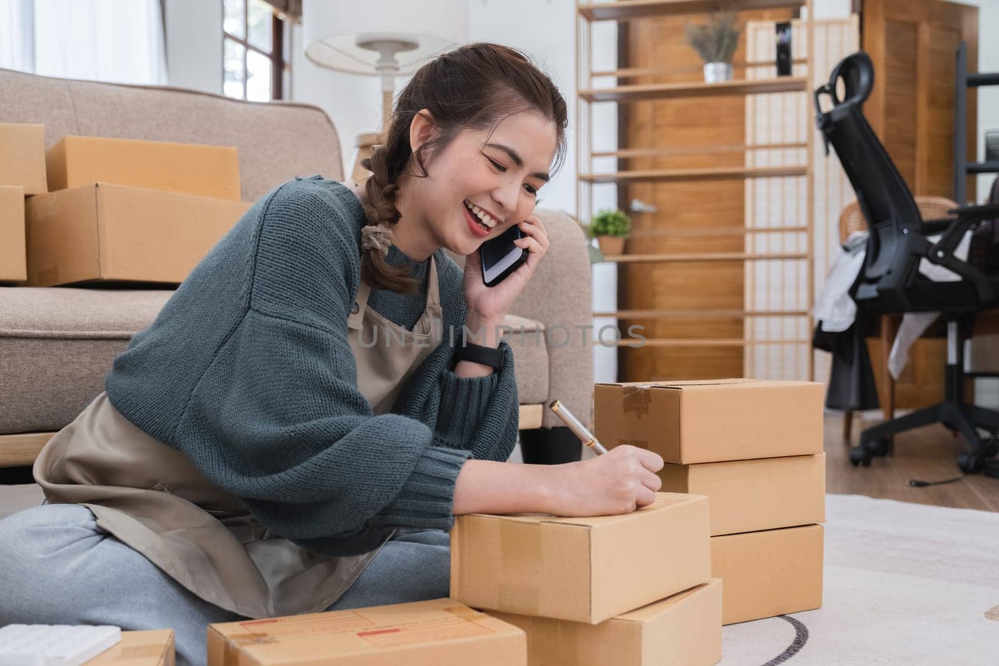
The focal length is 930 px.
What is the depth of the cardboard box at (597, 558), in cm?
85.1
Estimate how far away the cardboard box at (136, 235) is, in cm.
151.6
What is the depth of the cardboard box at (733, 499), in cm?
117.9
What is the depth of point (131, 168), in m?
1.682
